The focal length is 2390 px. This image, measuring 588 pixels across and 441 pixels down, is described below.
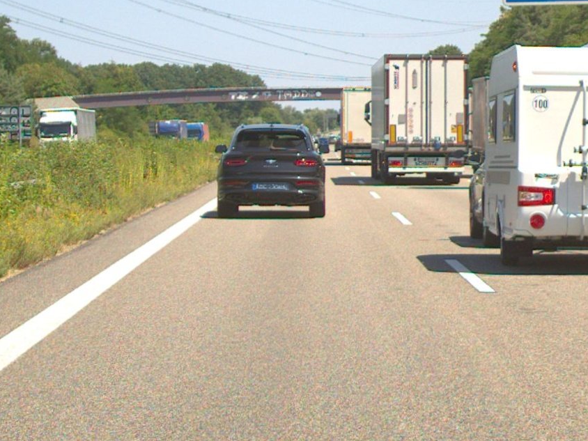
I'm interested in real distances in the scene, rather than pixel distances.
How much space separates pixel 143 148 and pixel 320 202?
496 inches

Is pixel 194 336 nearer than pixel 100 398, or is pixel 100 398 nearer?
pixel 100 398

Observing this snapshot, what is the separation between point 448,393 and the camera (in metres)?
13.9

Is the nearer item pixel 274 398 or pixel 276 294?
pixel 274 398

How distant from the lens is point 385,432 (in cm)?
1219

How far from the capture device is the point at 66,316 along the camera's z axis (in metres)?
19.4

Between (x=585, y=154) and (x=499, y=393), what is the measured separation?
10.9 meters

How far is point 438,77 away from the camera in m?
72.1

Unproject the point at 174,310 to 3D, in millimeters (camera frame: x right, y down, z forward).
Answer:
(-1020, 761, 20390)

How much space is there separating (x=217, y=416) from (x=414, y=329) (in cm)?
600

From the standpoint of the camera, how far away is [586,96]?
965 inches

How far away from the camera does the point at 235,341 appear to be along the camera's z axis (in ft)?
56.8

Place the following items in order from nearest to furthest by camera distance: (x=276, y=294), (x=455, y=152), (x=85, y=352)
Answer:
(x=85, y=352) → (x=276, y=294) → (x=455, y=152)

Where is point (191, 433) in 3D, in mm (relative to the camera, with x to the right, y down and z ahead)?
(-521, 1070, 12110)

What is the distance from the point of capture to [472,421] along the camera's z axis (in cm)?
1252

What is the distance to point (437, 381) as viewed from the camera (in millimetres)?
14555

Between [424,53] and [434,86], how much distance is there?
1.03 m

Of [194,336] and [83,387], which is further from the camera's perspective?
[194,336]

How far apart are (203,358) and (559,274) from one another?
1030 centimetres

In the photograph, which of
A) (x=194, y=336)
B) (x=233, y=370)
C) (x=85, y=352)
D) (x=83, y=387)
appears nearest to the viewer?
(x=83, y=387)

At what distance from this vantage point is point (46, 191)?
36417mm

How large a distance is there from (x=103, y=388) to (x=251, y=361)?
66.8 inches

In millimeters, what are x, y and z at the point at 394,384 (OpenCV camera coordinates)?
(608, 984, 14418)
